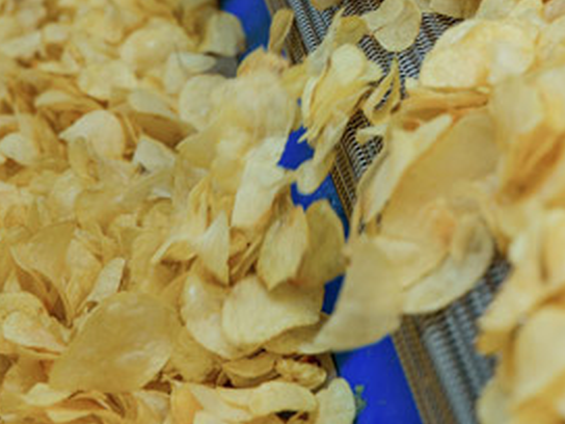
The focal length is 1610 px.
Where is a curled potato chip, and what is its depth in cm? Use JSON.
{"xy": [117, 346], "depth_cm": 69.9}
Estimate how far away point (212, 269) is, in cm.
70.2
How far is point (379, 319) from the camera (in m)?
0.62
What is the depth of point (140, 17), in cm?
96.9
